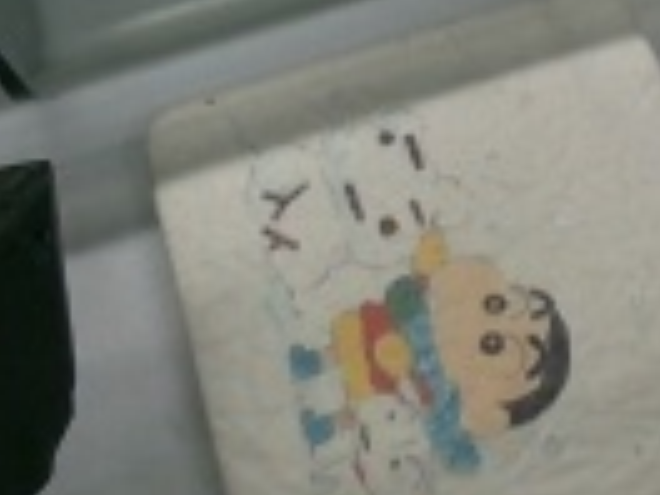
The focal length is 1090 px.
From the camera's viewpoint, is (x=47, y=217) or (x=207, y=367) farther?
(x=207, y=367)

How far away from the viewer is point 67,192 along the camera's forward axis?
125 mm

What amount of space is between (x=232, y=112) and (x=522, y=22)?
3.6 centimetres

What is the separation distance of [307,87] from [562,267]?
3.6cm

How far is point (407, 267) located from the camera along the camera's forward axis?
11.7 cm

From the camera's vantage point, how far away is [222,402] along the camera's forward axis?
114 mm

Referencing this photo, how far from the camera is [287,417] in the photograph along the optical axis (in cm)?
11.3

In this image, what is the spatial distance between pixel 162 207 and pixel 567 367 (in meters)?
0.047

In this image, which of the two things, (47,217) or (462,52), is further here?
(462,52)

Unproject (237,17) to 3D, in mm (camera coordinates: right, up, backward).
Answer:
(-10, 26, -122)

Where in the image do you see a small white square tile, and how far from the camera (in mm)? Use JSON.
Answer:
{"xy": [487, 327], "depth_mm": 114}

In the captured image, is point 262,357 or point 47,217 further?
point 262,357

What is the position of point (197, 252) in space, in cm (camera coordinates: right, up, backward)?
(-1.4, 0.0, -12.0)

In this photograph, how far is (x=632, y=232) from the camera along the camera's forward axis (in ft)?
0.380

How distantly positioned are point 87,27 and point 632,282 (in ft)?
0.209

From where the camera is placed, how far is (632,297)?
11.4 centimetres

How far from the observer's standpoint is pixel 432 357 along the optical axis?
0.114 m

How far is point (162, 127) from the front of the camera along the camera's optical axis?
126mm
